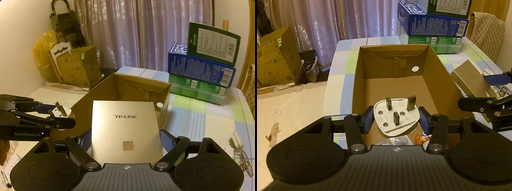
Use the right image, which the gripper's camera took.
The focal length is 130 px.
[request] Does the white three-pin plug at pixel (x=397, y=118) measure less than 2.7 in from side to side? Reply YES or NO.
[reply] YES
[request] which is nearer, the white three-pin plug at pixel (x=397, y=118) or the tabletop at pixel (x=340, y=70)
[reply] The white three-pin plug
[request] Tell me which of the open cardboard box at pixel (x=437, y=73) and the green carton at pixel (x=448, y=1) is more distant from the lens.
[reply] The green carton
